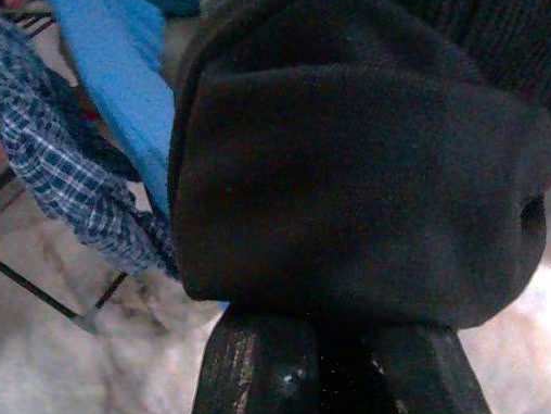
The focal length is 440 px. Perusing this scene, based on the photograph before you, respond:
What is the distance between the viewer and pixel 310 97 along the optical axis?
0.063 m

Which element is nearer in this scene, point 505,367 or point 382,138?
point 382,138

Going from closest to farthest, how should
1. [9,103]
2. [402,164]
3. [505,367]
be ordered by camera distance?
[402,164]
[9,103]
[505,367]

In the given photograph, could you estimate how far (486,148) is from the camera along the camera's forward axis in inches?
2.52

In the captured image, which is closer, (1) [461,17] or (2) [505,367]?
(1) [461,17]

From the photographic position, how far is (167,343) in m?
0.933

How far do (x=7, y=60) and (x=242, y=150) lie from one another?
0.435m

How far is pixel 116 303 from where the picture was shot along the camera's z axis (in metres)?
1.038

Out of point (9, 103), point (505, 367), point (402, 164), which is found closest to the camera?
point (402, 164)

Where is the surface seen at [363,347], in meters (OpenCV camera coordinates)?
(0.012, 0.020, 0.061)

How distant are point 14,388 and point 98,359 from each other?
0.195m

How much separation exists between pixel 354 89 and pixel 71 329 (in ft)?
3.670

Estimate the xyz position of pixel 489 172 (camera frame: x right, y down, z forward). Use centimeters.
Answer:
(3.2, -0.5, 6.4)

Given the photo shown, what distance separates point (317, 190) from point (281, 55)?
2.4 centimetres

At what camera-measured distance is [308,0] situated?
0.229 feet

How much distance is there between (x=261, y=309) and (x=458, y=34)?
5.4 cm

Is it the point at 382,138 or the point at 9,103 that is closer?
the point at 382,138

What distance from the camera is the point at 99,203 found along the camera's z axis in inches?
17.17

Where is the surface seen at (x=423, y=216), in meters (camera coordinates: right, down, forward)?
(0.021, 0.001, 0.060)

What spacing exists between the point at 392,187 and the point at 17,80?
1.443 ft

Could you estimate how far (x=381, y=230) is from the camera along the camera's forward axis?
2.36 inches

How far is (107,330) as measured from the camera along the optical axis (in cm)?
99.3

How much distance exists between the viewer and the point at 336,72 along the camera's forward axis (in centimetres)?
6.2
